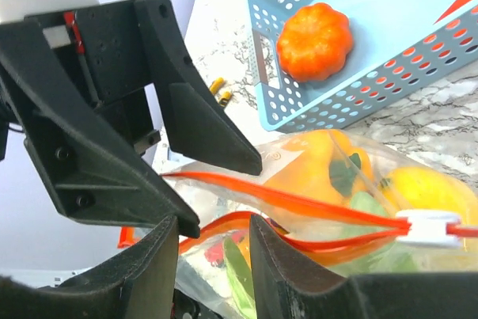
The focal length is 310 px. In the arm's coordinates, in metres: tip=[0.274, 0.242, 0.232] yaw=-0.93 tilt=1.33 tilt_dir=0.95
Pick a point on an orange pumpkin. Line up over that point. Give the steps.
Orange pumpkin: at (316, 40)
Going straight down, the gripper lands at: (214, 222)
Gap right in the image ≈ -0.029 m (measured parallel to the ground, though from here the point appears right of the landing spot)
Gap up in the image ≈ 0.214 m
Image right, in the arm's axes = (cos(yaw), sin(yaw)) = (cos(-0.93), sin(-0.93)) = (0.598, -0.802)
Image up, in the arm's axes = (-sin(yaw), cos(yaw)) = (0.802, 0.598)
Move = gap right × image right + gap up × image up = -0.029 × (0.598, -0.802) + 0.214 × (0.802, 0.598) = (0.154, 0.151) m
New position = tip + move = (0.274, 0.242) + (0.154, 0.151) = (0.428, 0.393) m
Length of the move = √(0.154² + 0.151²) = 0.216 m
Lined up to begin with (within 0.02 m)? 0.216 ≥ 0.02, so no
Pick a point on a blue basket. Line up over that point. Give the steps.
Blue basket: at (404, 51)
Going straight down, the gripper lands at: (214, 222)
Gap right in the image ≈ 0.055 m
Gap up in the image ≈ 0.134 m
Image right, in the arm's axes = (cos(yaw), sin(yaw)) = (cos(-0.93), sin(-0.93)) = (0.598, -0.802)
Image up, in the arm's axes = (-sin(yaw), cos(yaw)) = (0.802, 0.598)
Move = gap right × image right + gap up × image up = 0.055 × (0.598, -0.802) + 0.134 × (0.802, 0.598) = (0.140, 0.036) m
New position = tip + move = (0.274, 0.242) + (0.140, 0.036) = (0.414, 0.278) m
Length of the move = √(0.140² + 0.036²) = 0.145 m
Lined up to begin with (within 0.02 m)? 0.145 ≥ 0.02, so no
